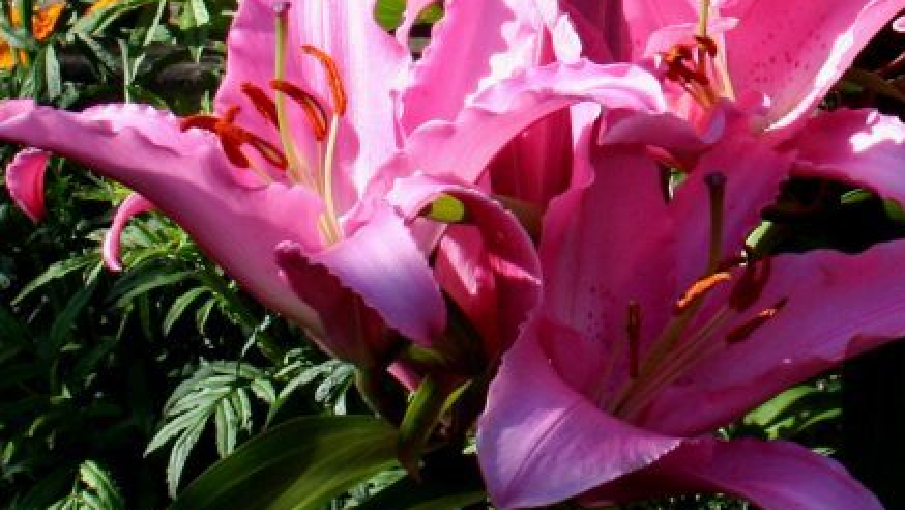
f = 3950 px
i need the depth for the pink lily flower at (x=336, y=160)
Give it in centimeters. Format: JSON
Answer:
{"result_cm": 115.0}
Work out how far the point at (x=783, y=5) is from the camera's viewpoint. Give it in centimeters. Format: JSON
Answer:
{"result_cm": 118.2}
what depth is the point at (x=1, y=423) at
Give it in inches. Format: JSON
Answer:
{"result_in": 57.9}
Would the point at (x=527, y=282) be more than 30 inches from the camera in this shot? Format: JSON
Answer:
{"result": true}
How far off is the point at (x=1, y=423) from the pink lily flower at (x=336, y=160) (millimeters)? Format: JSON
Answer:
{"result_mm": 385}
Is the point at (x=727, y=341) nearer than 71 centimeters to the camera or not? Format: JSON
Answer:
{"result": false}
